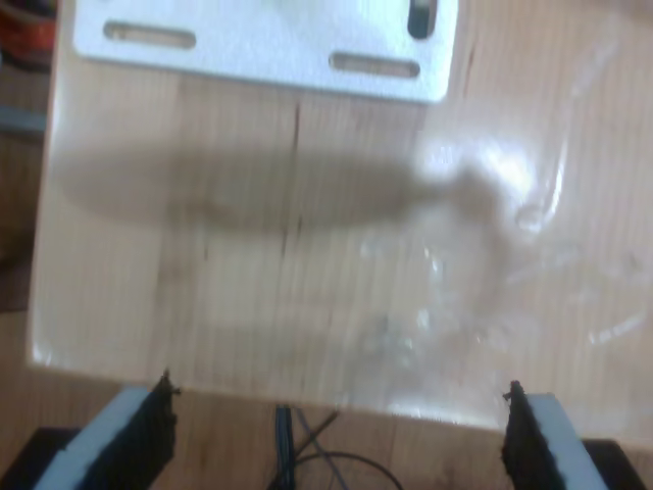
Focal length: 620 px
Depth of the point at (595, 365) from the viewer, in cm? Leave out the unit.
22.7
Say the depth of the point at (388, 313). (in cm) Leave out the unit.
22.4
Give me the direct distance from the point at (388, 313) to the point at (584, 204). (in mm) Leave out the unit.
80
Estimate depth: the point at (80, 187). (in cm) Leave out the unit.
21.8
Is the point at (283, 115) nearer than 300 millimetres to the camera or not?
yes
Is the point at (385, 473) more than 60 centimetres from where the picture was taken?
yes
